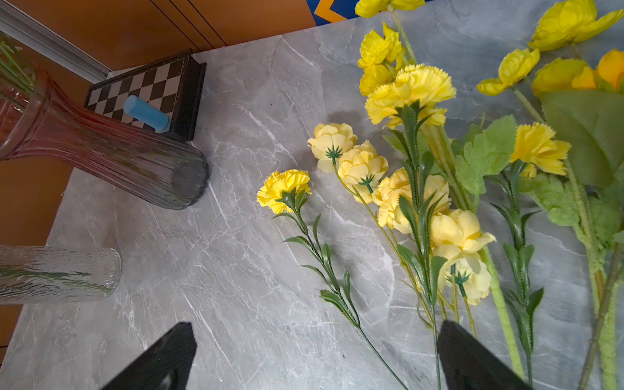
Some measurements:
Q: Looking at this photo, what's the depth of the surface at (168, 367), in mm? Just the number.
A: 81
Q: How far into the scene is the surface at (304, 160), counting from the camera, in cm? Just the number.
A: 35.7
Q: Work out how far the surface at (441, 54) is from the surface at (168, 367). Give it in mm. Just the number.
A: 383
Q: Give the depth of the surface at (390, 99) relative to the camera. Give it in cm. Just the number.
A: 21.0
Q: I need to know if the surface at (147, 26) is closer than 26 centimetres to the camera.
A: No
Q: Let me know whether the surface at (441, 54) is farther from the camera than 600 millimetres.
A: No
